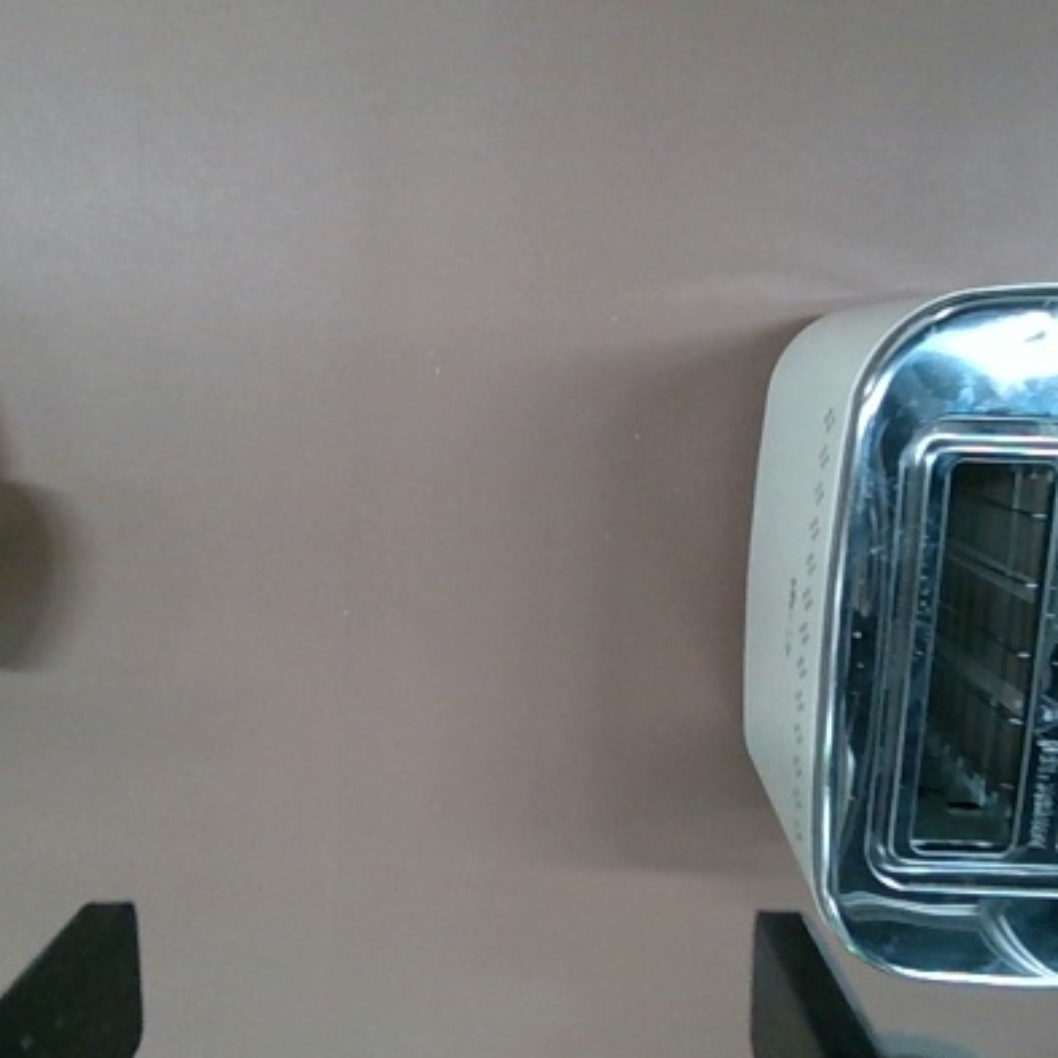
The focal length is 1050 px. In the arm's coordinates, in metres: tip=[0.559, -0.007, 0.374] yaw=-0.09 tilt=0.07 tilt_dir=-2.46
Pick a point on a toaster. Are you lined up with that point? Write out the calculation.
Toaster: pixel (1056, 631)
Spot straight below the gripper: (531, 551)
Offset right in the image ≈ 0.186 m
Offset up in the image ≈ -0.001 m
Image right, in the arm's axes = (cos(yaw), sin(yaw)) = (cos(-0.09), sin(-0.09)) = (0.996, -0.090)
Image up, in the arm's axes = (-sin(yaw), cos(yaw)) = (0.090, 0.996)
Move = offset right × image right + offset up × image up = 0.186 × (0.996, -0.090) + (-0.001) × (0.090, 0.996) = (0.185, -0.018) m
Goal = tip + move = (0.559, -0.007) + (0.185, -0.018) = (0.744, -0.025) m
Distance to move = √(0.185² + (-0.018)²) = 0.186 m
Lined up (within 0.02 m)? 0.186 ≥ 0.02, so no
